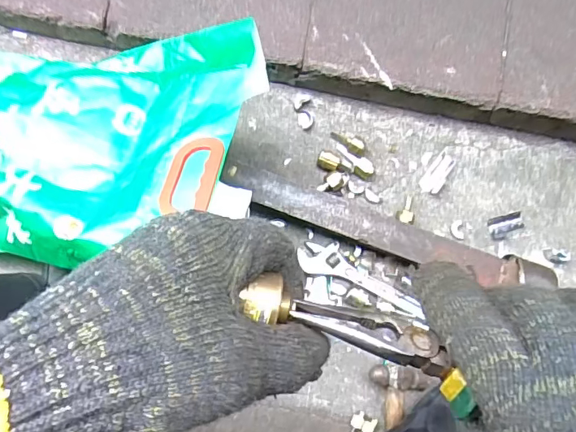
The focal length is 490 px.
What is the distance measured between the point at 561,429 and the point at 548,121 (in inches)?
28.94

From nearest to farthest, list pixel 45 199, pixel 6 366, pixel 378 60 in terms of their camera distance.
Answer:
1. pixel 6 366
2. pixel 45 199
3. pixel 378 60

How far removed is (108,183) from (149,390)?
0.41 m

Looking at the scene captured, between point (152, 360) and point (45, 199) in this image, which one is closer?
point (152, 360)

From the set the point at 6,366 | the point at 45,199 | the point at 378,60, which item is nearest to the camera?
the point at 6,366

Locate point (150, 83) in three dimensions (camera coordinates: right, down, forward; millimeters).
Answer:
(-173, -167, 608)

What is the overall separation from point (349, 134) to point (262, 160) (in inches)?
5.86

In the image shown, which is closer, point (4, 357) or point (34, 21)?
point (4, 357)

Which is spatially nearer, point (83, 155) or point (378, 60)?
point (83, 155)

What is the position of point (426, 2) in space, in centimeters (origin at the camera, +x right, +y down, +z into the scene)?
(22.2, -34.5, 79.6)

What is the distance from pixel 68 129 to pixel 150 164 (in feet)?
0.39

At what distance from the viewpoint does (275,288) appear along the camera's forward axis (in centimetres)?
20.6

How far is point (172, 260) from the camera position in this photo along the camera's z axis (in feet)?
0.58

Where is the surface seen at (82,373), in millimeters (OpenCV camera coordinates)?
(-66, 50, 153)

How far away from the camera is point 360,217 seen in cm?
72.7

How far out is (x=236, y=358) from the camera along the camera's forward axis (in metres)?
0.17

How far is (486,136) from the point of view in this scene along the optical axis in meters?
0.82

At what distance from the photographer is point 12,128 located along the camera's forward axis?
1.830 feet

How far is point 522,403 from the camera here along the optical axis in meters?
0.17

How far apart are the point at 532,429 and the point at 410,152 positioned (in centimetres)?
67.6

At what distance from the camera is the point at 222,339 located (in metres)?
0.17

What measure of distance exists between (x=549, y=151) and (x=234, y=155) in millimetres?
520

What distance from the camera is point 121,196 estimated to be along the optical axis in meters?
0.51
